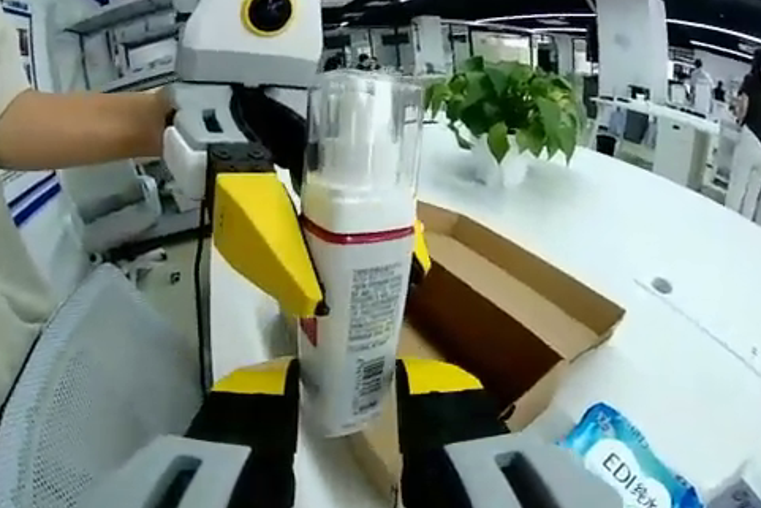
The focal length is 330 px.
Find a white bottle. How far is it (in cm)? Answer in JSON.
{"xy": [352, 299], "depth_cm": 8.2}
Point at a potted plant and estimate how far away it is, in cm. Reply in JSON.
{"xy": [502, 109], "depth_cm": 58.9}
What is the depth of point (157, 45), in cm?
307.4
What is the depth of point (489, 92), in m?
0.575
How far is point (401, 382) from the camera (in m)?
0.093
